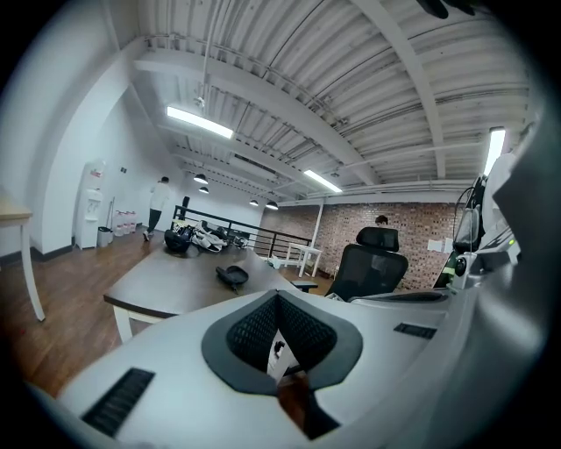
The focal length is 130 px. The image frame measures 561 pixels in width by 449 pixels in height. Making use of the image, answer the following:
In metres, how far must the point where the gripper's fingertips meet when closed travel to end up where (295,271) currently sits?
3.708

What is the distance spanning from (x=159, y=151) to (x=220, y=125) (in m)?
2.540

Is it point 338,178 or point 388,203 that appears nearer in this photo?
point 388,203

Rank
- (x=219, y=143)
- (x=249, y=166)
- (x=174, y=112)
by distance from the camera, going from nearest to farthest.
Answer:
(x=174, y=112)
(x=219, y=143)
(x=249, y=166)

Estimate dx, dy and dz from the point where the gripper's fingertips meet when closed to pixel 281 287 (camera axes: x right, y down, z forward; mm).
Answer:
(25, 310, 556)

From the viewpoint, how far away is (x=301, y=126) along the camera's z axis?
1.748m

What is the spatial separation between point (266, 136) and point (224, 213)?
3685 millimetres

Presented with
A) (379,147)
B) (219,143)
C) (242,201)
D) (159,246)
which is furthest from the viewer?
(242,201)

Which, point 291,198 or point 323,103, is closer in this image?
point 323,103

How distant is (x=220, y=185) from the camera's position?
16.868 ft

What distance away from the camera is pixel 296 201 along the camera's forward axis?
549.5cm

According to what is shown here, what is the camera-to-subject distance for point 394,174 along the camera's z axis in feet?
7.837

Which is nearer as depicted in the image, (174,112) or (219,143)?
(174,112)

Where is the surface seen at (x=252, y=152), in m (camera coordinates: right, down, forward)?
(-0.603, -1.731, 3.159)

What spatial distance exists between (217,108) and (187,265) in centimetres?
276.2

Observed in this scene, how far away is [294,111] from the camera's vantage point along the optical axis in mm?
1580

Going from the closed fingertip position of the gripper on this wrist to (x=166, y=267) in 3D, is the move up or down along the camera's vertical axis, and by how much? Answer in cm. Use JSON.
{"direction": "down", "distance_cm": 16.4}

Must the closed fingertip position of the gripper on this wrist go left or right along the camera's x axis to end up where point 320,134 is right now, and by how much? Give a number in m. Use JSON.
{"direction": "right", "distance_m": 0.698}

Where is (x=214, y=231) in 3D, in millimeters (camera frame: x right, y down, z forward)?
(-501, 94, 1027)

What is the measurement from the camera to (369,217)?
3053mm

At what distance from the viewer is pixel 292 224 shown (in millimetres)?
5511

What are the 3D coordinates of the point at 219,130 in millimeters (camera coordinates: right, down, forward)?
(-906, -1450, 1816)

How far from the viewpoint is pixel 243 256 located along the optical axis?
42.56 inches

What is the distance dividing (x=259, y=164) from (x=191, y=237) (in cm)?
326.5

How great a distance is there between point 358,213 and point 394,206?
3.287 feet

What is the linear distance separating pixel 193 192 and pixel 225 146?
2937 mm

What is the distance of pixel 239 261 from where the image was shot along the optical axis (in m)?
0.912
